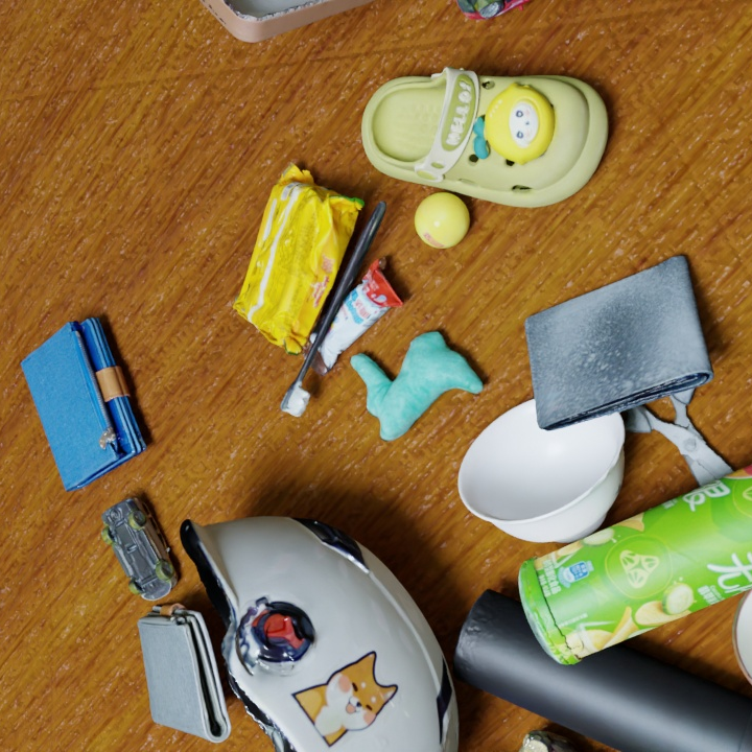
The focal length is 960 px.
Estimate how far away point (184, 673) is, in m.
0.779
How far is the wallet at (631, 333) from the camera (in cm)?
64.0
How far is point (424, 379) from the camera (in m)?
0.709
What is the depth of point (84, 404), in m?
0.841
